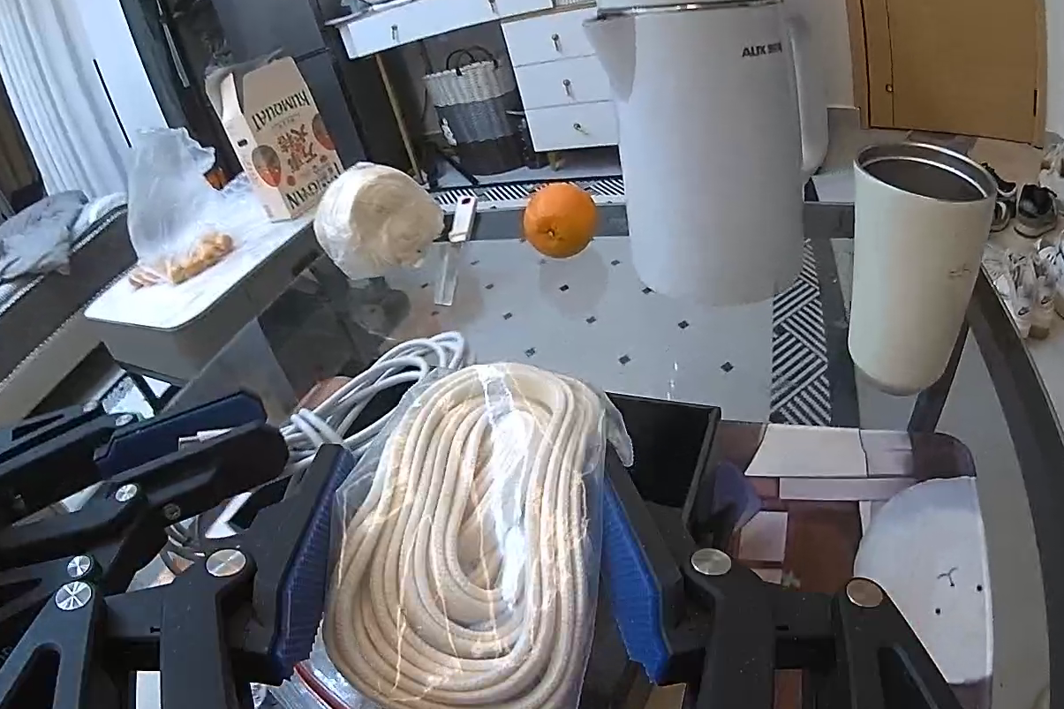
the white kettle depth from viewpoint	290 millimeters
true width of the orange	64 millimeters
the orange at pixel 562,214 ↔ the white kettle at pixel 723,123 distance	171 millimeters
